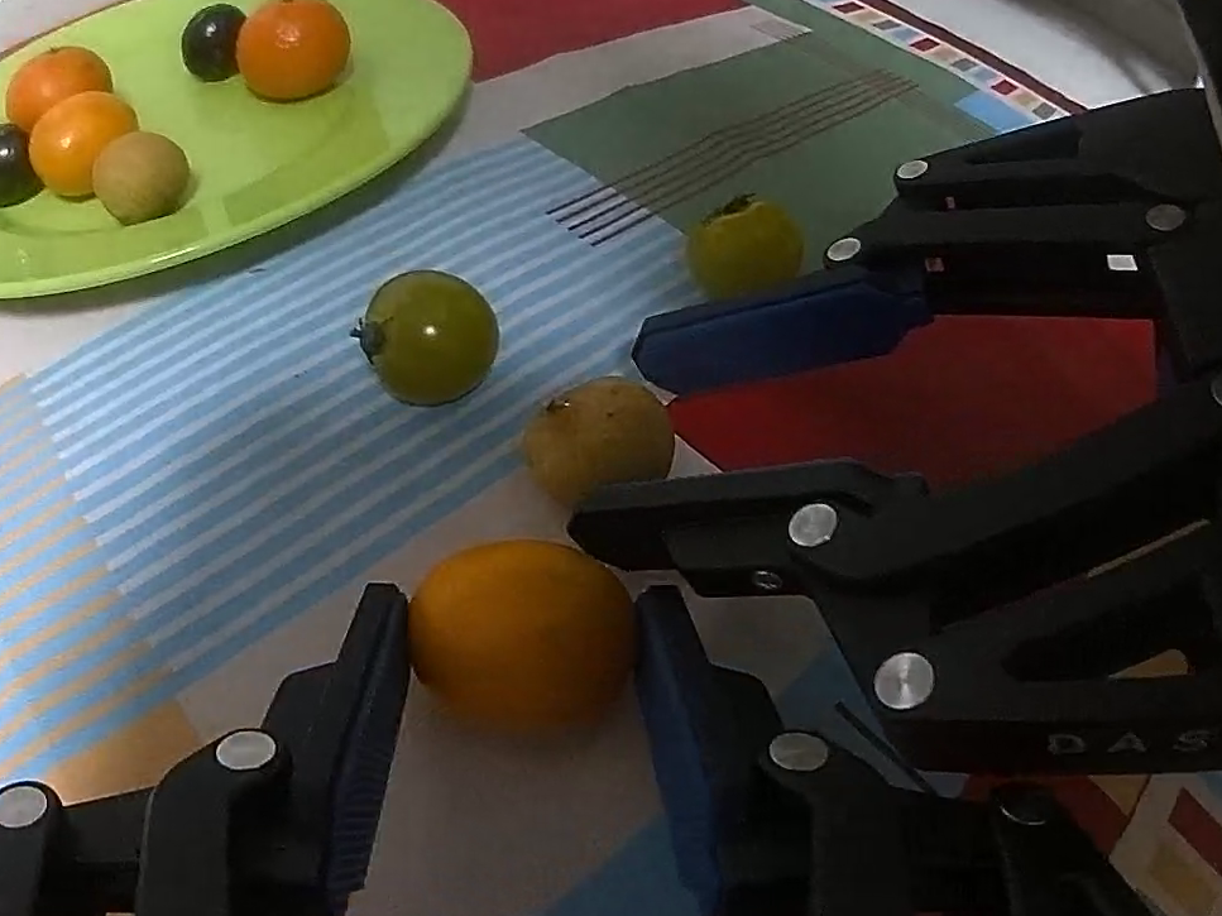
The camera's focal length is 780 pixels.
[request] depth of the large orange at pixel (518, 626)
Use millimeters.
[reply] 106 millimeters
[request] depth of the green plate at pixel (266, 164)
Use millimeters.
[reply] 221 millimeters
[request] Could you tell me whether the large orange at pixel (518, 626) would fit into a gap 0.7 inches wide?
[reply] No
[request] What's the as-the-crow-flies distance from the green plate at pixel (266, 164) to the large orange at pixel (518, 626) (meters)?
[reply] 0.174 meters
